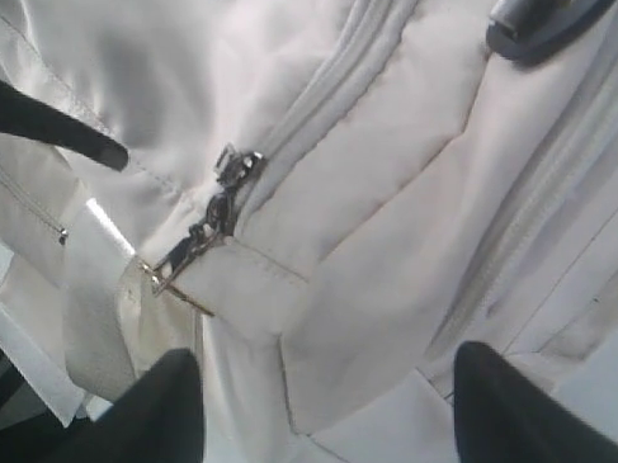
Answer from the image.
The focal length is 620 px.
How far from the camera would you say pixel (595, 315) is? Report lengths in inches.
11.0 inches

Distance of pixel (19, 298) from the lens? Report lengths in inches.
15.1 inches

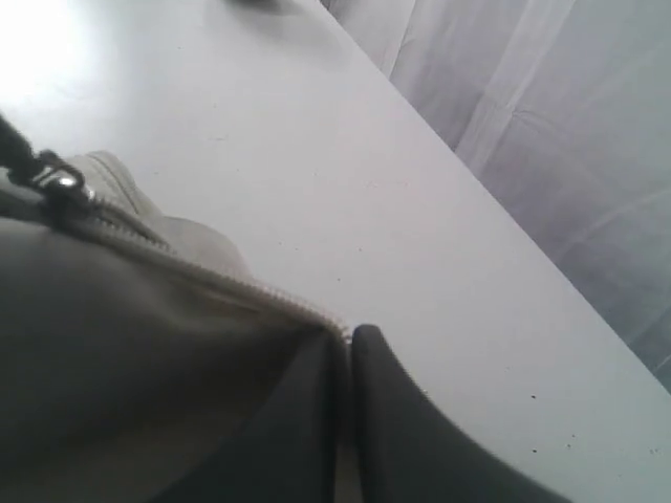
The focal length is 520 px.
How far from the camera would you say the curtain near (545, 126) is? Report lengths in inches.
24.5 inches

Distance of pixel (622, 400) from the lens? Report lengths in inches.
18.3 inches

